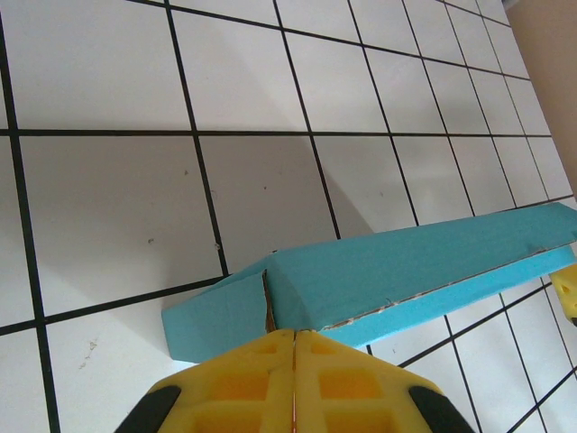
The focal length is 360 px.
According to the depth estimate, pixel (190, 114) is twenty-four centimetres from the camera.
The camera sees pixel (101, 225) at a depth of twenty centimetres.
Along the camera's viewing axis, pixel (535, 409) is thirty-six centimetres out.
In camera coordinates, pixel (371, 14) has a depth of thirty-nine centimetres.
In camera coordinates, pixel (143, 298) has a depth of twenty centimetres.
